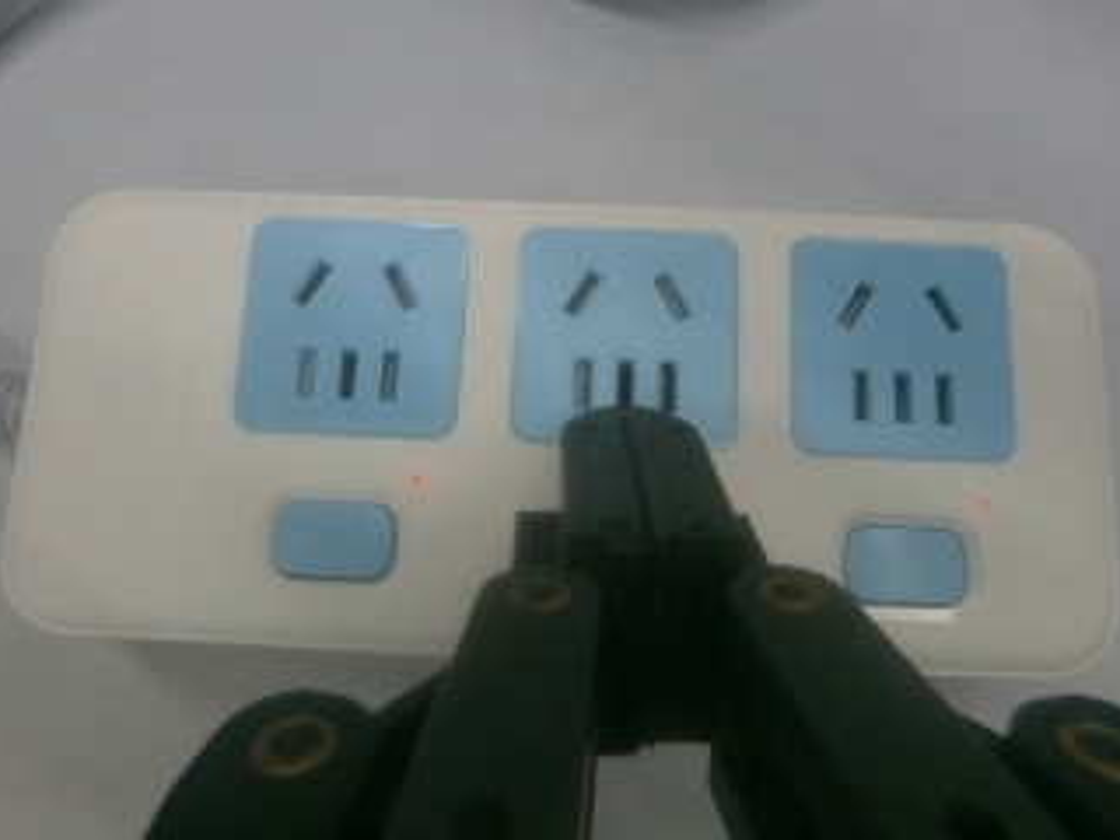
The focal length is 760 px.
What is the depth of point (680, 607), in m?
0.077
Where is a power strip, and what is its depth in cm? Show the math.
Pixel: (323, 358)
Opposite edges: (28, 410), (1108, 453)
Size in the image = √((1108 − 28)² + (453 − 410)²) = 1081 px
Actual size ≈ 16.5 cm
Depth = focal length × actual size / size in the image = 760 × 16.5 / 1081 = 11.6 cm
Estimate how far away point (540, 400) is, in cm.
11.5
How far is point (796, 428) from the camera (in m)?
0.114
